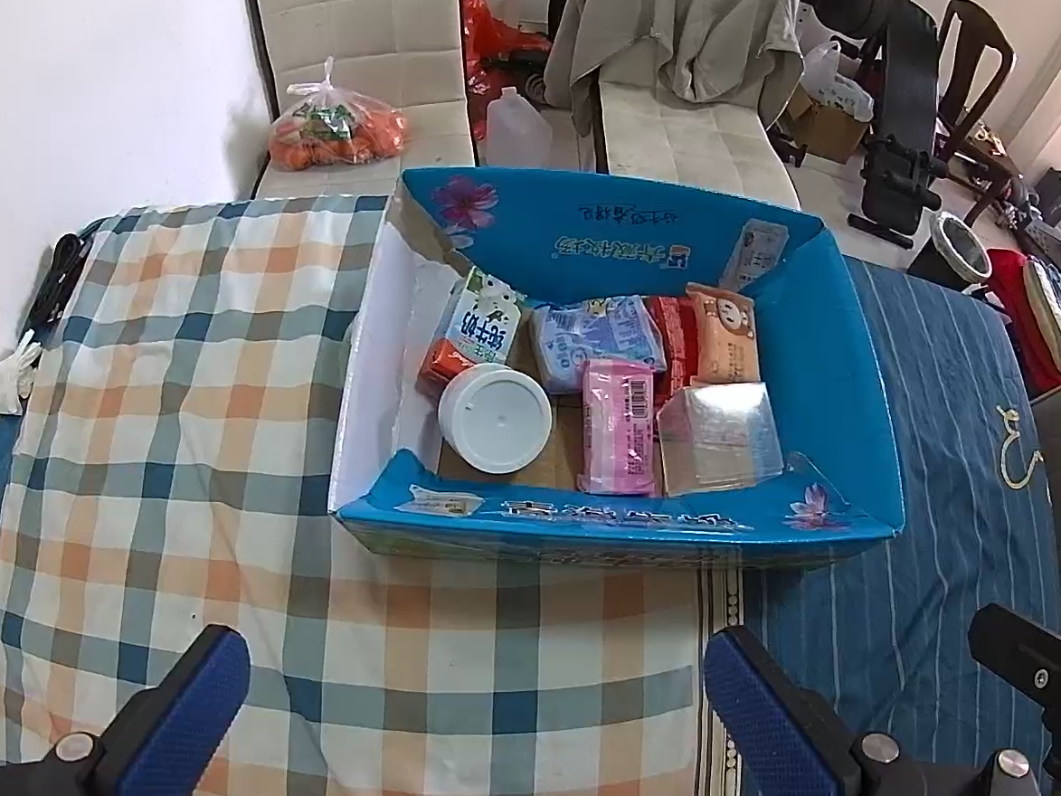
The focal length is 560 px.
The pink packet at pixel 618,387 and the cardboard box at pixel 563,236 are 12 cm apart.
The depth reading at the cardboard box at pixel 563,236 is 38 cm.
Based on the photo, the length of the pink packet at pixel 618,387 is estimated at 9 cm.
